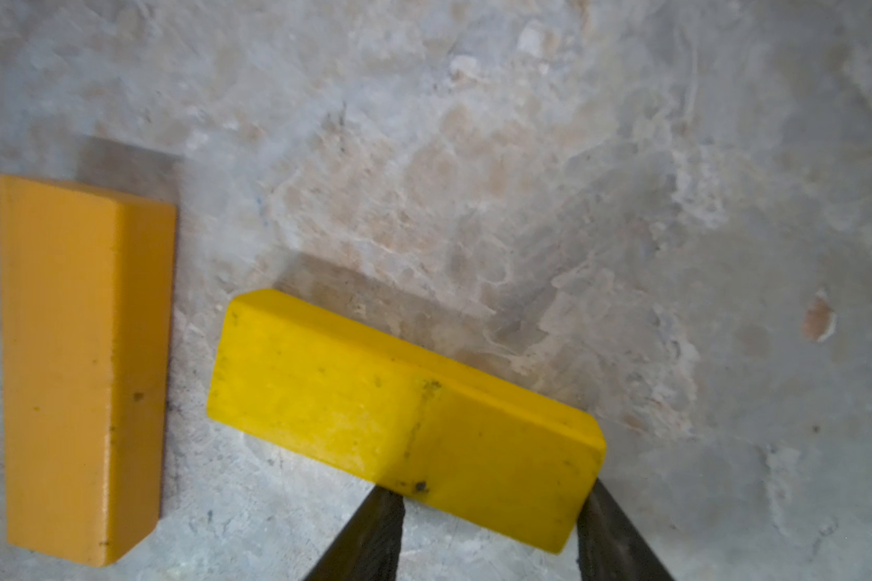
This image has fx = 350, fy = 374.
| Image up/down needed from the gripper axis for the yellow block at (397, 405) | up |
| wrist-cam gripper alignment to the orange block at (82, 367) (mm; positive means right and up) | -97, 34 |
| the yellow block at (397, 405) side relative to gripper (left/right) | left |
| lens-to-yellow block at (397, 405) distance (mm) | 79 |
